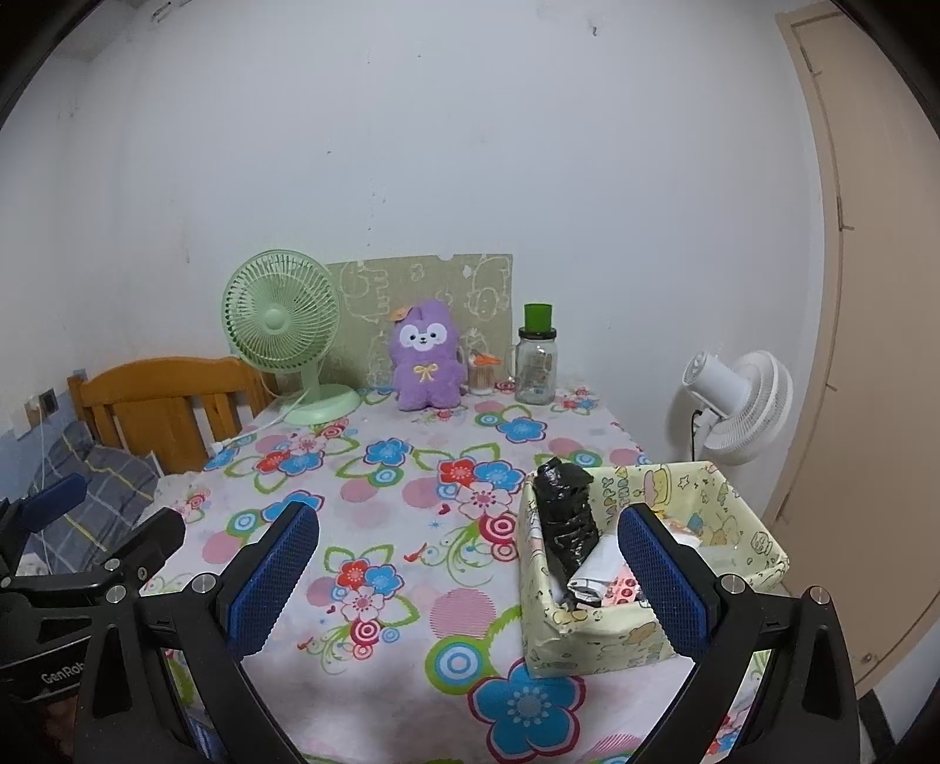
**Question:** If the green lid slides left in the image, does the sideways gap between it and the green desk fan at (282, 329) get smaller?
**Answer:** yes

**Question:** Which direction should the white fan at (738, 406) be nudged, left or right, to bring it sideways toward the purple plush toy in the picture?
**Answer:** left

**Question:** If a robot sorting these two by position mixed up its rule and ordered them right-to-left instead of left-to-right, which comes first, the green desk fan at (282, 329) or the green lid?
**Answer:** the green lid

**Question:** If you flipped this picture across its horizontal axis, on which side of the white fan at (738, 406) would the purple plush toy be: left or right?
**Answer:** left

